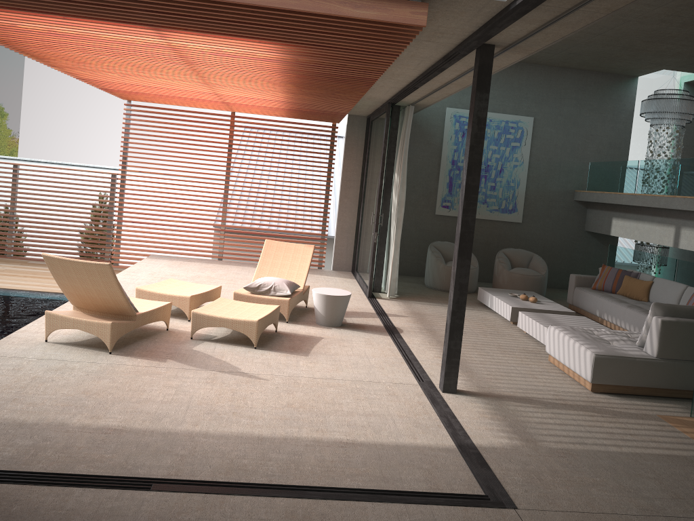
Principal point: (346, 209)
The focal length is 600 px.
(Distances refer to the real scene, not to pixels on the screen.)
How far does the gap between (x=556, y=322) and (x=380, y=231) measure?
3.10 m

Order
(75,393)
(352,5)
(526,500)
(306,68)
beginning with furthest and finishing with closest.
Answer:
(306,68) → (75,393) → (352,5) → (526,500)

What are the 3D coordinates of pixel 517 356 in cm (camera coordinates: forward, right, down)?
(650, 185, 159)

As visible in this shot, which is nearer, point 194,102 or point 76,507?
point 76,507

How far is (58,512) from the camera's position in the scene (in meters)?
2.86

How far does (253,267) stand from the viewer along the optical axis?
10.8 meters

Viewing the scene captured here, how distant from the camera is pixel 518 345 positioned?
698 centimetres

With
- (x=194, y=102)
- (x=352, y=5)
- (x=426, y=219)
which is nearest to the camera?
(x=352, y=5)

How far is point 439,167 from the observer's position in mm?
11484

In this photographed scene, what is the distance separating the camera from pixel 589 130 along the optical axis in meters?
11.7

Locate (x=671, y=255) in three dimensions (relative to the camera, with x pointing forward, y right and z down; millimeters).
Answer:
(11689, 6342, 882)

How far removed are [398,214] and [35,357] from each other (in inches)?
214

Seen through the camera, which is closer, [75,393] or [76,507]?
[76,507]

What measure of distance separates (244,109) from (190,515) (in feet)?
27.2

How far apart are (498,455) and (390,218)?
5.74 meters

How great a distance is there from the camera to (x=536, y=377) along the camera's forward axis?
19.0 ft

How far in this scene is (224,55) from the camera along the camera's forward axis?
222 inches

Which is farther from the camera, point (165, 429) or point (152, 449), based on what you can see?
point (165, 429)

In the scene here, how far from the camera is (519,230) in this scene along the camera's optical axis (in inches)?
461

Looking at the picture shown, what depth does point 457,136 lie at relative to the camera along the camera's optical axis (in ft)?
37.6

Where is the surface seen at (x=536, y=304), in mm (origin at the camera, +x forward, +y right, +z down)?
(8428, 2666, 1323)

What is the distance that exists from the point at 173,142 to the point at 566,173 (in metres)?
7.54

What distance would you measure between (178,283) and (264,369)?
2487 mm
